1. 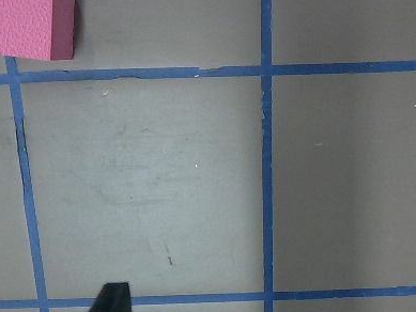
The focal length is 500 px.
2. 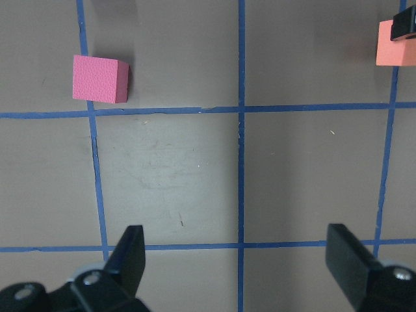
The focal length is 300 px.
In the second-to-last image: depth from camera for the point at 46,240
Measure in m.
0.532m
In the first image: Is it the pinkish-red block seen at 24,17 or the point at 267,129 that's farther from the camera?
the point at 267,129
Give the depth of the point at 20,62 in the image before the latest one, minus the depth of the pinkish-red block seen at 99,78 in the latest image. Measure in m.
0.073m
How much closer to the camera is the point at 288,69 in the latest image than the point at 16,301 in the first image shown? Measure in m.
0.076m
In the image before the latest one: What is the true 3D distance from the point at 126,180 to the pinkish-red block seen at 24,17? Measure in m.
0.179m
